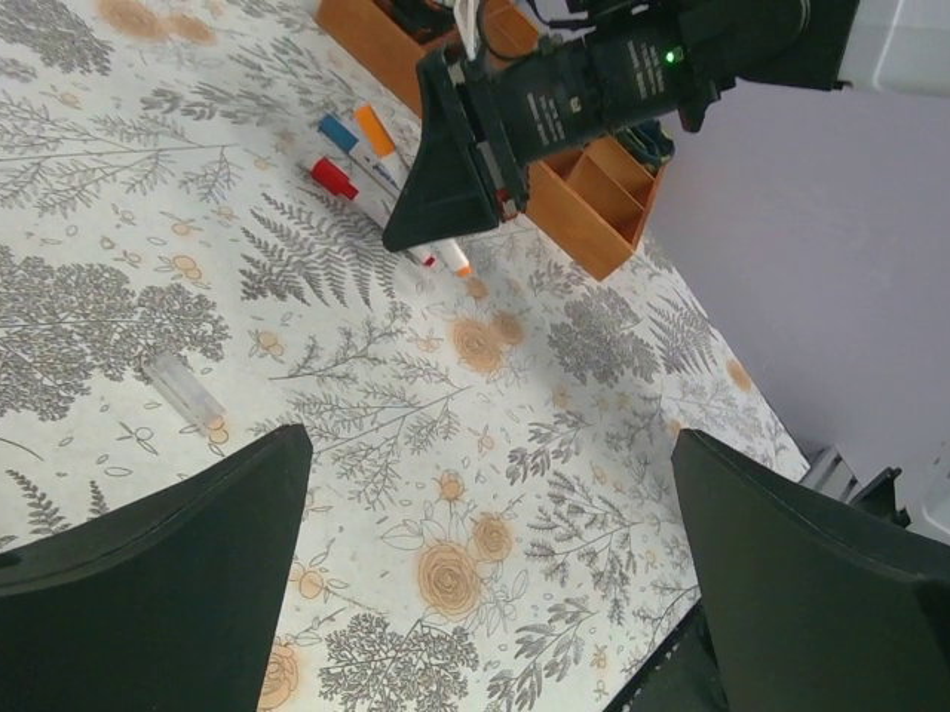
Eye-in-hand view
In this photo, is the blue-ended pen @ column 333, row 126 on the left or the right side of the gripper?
left

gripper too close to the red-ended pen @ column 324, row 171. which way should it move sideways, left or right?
right

